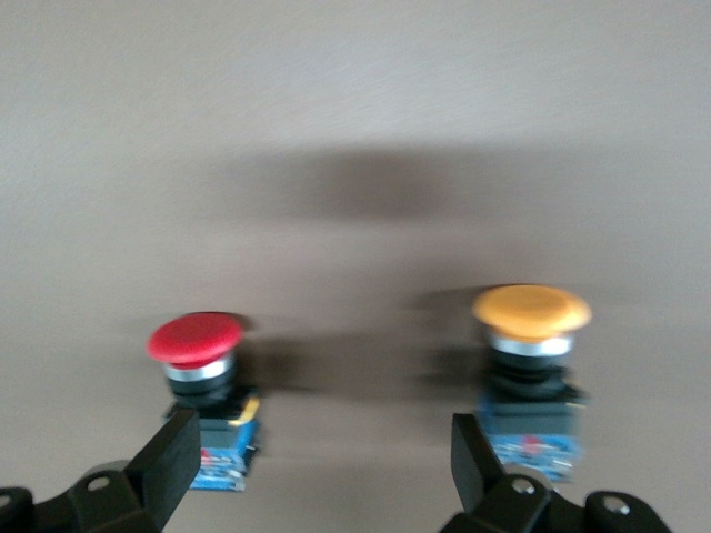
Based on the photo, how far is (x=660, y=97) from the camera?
0.534 ft

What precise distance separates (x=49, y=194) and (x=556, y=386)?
0.235 meters

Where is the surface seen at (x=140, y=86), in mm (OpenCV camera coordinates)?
(-91, -76, 178)

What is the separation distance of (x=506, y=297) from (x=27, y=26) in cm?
22.6

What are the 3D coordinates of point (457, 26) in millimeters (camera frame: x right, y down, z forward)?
(38, -92, 162)

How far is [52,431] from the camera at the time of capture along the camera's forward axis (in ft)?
0.757

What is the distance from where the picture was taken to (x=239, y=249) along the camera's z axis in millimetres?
194

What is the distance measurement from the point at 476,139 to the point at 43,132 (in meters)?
0.186

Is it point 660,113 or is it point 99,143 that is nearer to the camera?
point 660,113

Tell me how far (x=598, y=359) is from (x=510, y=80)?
127 millimetres

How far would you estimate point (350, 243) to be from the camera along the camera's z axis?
7.43 inches

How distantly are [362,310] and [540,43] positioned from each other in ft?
0.423

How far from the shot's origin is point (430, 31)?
0.164 meters

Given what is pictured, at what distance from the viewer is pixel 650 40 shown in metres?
0.158

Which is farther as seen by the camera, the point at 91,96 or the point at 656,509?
the point at 656,509

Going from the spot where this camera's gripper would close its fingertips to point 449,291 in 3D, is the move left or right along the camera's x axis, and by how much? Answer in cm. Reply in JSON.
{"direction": "right", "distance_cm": 5.1}

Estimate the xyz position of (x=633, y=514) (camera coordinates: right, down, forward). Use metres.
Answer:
(0.060, 0.054, 0.093)

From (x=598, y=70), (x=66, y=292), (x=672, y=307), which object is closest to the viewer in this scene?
(x=598, y=70)

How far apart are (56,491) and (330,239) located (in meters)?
0.218

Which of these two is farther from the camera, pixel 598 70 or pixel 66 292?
pixel 66 292

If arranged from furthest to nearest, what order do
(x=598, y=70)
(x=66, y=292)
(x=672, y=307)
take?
(x=66, y=292) > (x=672, y=307) > (x=598, y=70)

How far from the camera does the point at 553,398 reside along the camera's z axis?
0.562ft

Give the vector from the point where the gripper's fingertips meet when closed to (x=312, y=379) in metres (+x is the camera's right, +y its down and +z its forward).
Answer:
(-0.011, -0.006, 0.045)

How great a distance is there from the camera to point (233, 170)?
0.184 m

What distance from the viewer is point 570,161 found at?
6.76 inches

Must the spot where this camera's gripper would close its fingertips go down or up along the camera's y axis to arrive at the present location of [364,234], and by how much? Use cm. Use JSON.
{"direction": "up", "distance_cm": 7.4}

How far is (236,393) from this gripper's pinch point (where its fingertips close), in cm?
5.9
